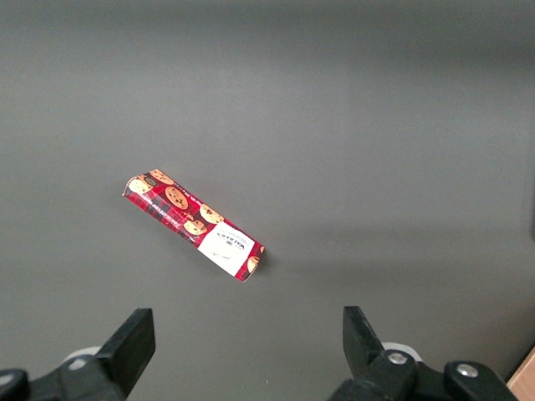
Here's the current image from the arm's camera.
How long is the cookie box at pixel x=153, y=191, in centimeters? I'd guess 24.0 centimeters.
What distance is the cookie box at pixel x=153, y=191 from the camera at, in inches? Maybe 19.2 inches.
